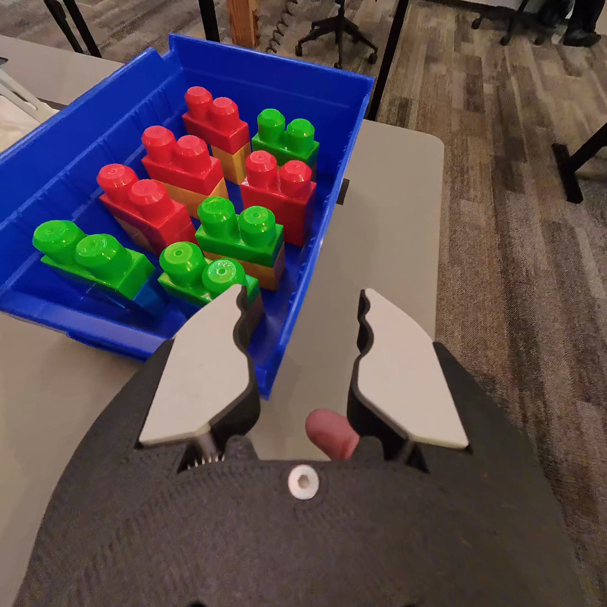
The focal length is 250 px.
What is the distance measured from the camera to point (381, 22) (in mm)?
2554

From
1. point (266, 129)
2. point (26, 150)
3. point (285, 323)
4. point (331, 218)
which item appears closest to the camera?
point (285, 323)

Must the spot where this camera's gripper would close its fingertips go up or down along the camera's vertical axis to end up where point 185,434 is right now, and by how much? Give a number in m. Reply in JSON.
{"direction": "down", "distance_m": 0.039}

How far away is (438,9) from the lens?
2.813m

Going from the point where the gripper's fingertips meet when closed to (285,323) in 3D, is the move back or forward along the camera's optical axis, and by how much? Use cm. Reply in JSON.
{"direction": "back", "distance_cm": 2.0}

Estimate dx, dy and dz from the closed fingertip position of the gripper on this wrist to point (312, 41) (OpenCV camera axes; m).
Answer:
(0.082, -2.301, 2.099)

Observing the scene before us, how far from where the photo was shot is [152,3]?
7.851ft

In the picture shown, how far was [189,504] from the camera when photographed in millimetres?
47

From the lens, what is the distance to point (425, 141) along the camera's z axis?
0.377 metres

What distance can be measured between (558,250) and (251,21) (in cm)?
264.8

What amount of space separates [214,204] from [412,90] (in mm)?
2565

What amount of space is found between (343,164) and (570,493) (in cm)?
129.3

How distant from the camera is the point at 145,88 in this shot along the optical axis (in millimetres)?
242

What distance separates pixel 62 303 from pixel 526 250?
175.4 cm

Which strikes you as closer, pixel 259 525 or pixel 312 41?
pixel 259 525

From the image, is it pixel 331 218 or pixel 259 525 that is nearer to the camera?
pixel 259 525

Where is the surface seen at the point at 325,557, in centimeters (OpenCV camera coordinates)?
(0.4, 4.1, 4.1)

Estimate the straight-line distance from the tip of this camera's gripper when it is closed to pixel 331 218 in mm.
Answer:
180

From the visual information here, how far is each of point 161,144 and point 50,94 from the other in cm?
33.6

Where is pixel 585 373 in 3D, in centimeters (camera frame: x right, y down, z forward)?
(113.9, 28.1, 102.8)

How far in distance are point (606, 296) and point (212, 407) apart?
185.3cm

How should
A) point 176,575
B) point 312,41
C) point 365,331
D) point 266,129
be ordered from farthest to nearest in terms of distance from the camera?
point 312,41 → point 266,129 → point 365,331 → point 176,575

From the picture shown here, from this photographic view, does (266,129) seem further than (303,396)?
Yes

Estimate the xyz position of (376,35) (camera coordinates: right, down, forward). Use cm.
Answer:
(69.2, -253.2, 240.6)

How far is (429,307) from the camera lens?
0.250 m

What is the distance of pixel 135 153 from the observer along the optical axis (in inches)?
9.75

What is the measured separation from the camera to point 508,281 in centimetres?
121.3
